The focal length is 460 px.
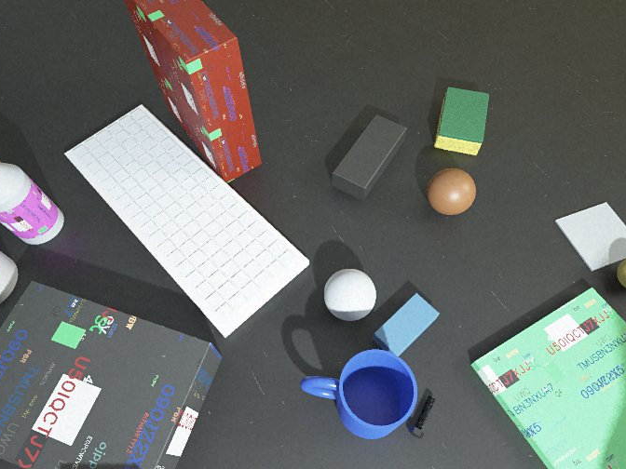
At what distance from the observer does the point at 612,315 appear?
19.67 inches

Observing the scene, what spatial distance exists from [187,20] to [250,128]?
141mm

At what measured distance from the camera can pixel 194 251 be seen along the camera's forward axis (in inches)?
21.52

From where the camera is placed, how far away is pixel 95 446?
40.4 centimetres

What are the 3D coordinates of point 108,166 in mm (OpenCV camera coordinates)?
(-276, -93, 609)

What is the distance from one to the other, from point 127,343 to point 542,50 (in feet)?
2.366

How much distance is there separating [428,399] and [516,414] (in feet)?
0.272

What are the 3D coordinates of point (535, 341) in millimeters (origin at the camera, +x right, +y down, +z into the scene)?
(233, 112, 488)

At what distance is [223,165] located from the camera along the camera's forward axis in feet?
1.898

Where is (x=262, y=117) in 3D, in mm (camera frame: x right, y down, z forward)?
(-75, -171, 667)

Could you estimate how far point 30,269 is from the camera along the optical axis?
55.5cm

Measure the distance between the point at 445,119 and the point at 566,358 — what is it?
12.78 inches

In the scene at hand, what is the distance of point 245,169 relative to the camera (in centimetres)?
61.4

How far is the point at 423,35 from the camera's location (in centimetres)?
74.3

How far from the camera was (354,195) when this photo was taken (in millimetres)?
595

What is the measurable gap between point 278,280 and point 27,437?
28.2 cm

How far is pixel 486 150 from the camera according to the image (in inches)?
24.76
